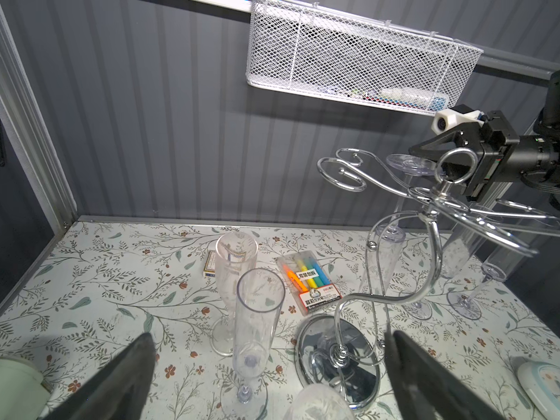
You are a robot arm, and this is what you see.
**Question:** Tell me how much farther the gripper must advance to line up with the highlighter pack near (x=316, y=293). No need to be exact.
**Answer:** Approx. 31 centimetres.

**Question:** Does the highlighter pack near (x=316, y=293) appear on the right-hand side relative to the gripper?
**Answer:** Yep.

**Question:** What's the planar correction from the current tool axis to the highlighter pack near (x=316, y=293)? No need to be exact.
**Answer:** Right: 10 centimetres, then down: 28 centimetres.

